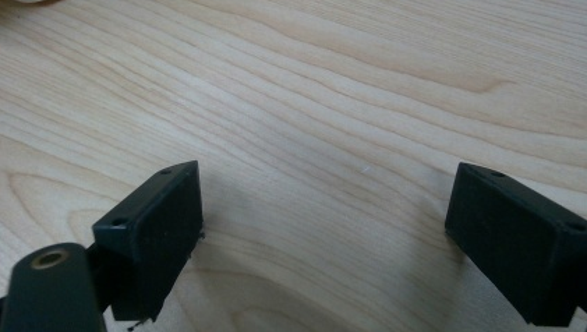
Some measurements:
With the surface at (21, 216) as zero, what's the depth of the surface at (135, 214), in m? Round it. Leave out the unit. -0.04
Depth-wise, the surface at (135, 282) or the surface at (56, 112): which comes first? surface at (135, 282)
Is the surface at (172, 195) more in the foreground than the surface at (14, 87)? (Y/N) Y
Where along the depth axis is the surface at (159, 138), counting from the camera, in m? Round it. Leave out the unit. 0.12
